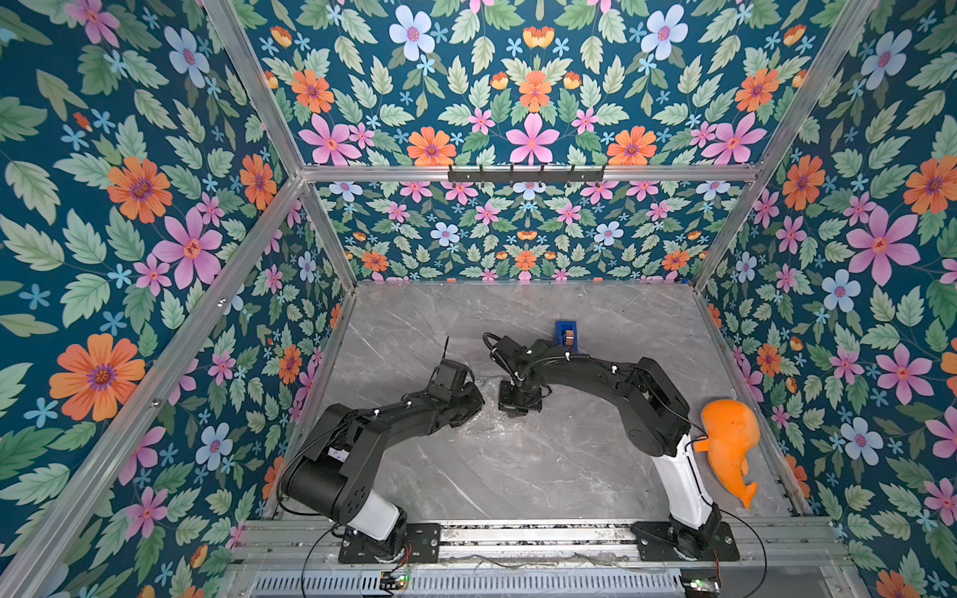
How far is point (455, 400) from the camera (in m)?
0.792
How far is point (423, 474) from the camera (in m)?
0.858
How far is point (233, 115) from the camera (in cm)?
75.0
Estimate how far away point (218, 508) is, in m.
0.716
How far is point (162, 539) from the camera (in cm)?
60.0
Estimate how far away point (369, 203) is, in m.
1.035
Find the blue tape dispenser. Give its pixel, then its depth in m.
(569, 332), 1.008 m
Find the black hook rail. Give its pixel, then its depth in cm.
(512, 176), 93.6 cm
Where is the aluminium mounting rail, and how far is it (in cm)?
(258, 544), 76.7 cm
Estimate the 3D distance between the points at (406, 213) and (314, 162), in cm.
25.6
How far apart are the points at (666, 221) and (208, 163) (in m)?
1.114
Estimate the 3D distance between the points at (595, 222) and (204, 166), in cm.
92.8
